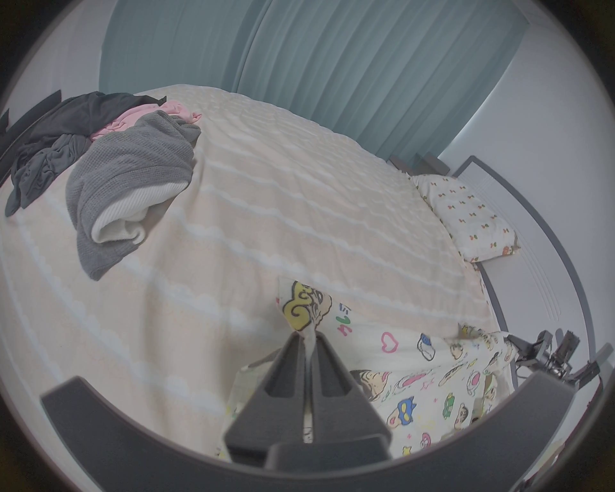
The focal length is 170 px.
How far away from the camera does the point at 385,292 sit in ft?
0.79

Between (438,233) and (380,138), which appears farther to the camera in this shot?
(380,138)

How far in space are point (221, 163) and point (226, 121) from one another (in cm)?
26.5

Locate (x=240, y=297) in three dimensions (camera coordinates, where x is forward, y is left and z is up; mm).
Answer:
(152, 64, -49)

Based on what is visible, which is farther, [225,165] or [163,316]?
[225,165]

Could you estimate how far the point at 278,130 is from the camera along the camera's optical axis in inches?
19.40

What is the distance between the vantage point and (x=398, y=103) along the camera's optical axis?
0.86 m

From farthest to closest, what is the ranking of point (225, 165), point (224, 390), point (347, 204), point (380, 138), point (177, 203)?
point (380, 138) → point (347, 204) → point (225, 165) → point (177, 203) → point (224, 390)

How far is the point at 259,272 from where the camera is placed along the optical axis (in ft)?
0.58

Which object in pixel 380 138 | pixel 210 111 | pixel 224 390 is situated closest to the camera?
pixel 224 390

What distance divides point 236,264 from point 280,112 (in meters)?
0.86

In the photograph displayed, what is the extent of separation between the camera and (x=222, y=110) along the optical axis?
1.501ft

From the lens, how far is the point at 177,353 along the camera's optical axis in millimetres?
101

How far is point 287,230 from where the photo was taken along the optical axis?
23.1 cm

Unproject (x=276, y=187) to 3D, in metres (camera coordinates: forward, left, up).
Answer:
(0.284, 0.053, 0.104)

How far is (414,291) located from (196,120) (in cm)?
65.5

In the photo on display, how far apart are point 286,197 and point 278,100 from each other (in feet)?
3.74

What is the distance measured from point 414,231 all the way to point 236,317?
1.651 feet

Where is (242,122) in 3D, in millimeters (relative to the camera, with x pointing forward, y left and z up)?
(427, 199, 387)

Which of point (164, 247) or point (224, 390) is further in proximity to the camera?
point (164, 247)

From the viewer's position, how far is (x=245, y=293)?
0.16 meters

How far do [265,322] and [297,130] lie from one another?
0.69 meters

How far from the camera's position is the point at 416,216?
53.7 centimetres
